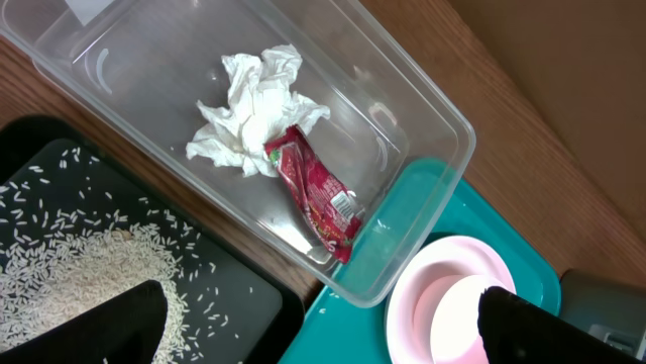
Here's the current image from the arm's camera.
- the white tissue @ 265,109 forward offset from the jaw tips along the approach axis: 204 millimeters.
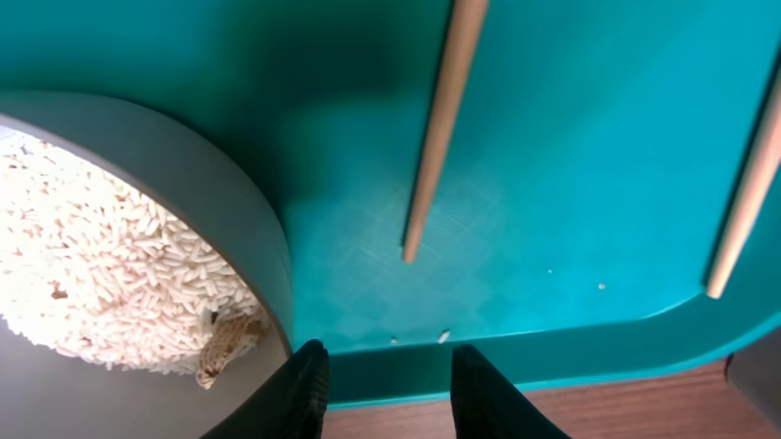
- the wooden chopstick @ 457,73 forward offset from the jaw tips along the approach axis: 34 millimeters.
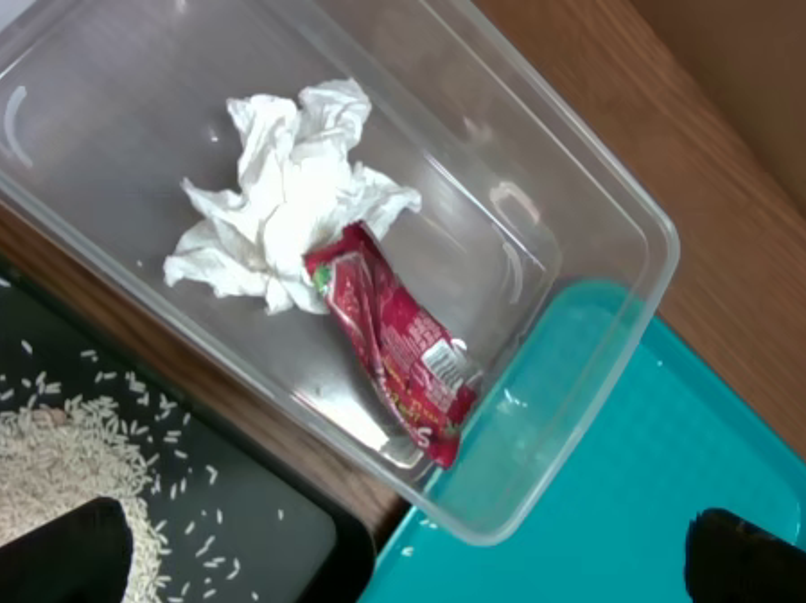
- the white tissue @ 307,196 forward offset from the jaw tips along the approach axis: 203 millimeters.
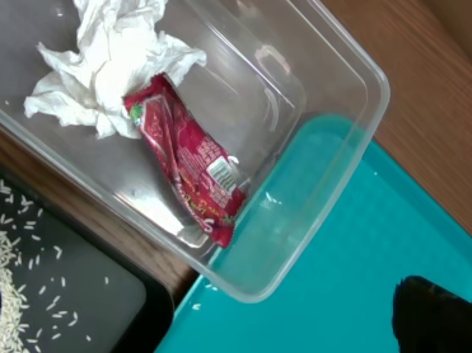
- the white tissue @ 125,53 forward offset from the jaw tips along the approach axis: 203 millimeters.
